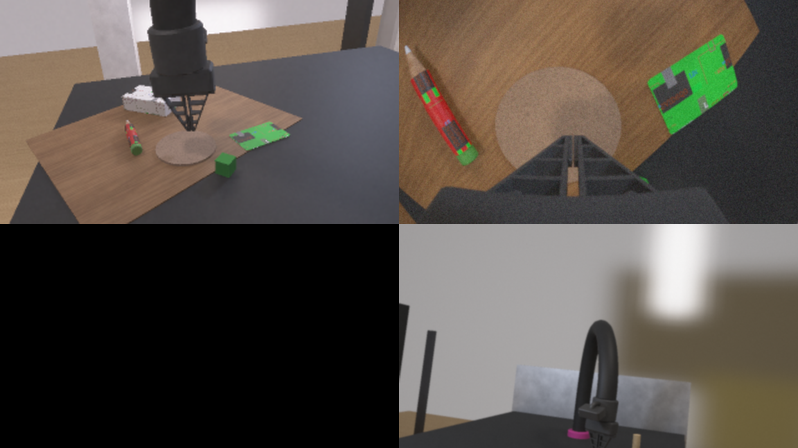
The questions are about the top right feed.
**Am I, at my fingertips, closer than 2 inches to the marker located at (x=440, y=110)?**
No

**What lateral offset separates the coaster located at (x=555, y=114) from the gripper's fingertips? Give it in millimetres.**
13 millimetres to the left

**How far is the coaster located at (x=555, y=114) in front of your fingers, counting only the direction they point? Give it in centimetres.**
2.4 centimetres

